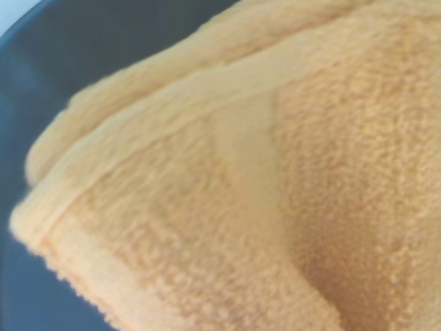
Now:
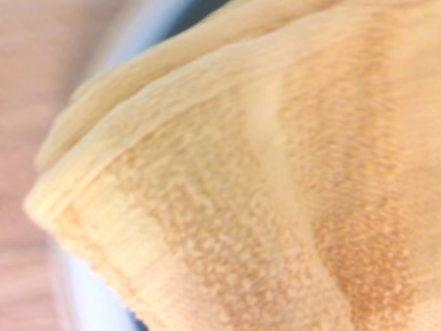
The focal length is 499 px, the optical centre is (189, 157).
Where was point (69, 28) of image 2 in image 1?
out of view
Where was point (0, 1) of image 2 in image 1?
out of view
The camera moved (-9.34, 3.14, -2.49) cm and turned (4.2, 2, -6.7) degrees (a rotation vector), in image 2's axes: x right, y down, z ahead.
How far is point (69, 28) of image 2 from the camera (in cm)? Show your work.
Same point in image 1: out of view, so can't triangulate
Depth ~ 19.6 cm
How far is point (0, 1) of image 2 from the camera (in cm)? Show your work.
Same point in image 1: out of view, so can't triangulate
Depth ~ 19.6 cm
